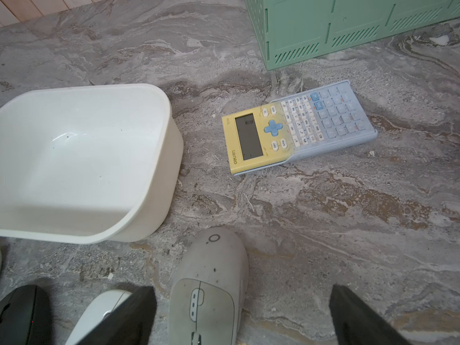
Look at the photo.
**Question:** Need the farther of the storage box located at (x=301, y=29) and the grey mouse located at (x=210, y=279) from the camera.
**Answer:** The storage box, by depth.

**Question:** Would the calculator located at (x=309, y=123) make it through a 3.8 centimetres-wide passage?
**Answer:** no

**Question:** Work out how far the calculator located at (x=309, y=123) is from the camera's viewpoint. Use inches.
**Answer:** Its depth is about 9.4 inches.

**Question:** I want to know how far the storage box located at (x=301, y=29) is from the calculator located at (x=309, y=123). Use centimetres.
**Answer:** roughly 12.1 centimetres

